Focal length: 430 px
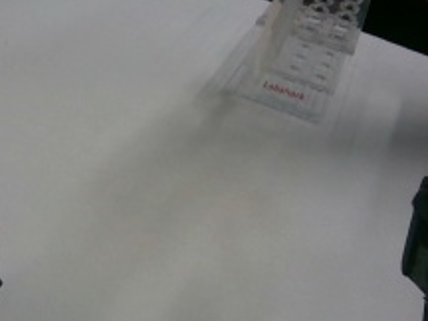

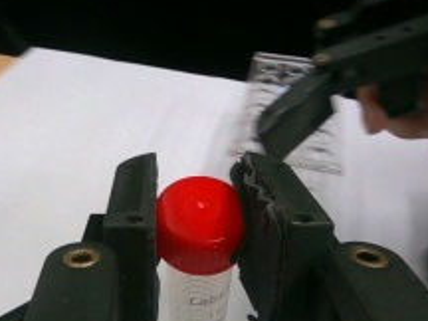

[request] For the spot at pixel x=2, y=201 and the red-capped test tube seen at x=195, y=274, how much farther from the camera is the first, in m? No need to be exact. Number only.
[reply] 0.26
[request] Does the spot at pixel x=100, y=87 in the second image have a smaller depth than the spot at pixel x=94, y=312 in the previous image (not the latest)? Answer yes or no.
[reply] no
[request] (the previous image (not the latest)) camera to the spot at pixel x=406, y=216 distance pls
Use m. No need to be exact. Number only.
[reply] 0.33
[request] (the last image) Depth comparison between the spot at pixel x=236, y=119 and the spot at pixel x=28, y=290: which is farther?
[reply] spot at pixel x=236, y=119
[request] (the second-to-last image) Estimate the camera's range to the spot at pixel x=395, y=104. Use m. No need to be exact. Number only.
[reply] 0.44
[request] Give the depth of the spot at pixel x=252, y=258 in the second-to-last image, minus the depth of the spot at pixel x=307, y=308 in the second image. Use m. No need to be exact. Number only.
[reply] 0.19
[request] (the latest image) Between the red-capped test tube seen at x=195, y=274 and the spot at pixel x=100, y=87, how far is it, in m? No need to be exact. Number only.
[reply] 0.45
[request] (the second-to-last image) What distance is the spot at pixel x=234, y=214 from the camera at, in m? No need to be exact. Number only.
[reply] 0.29
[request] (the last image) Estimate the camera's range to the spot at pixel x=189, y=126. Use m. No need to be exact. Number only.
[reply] 0.46
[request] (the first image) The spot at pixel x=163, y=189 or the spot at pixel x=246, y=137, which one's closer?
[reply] spot at pixel x=163, y=189
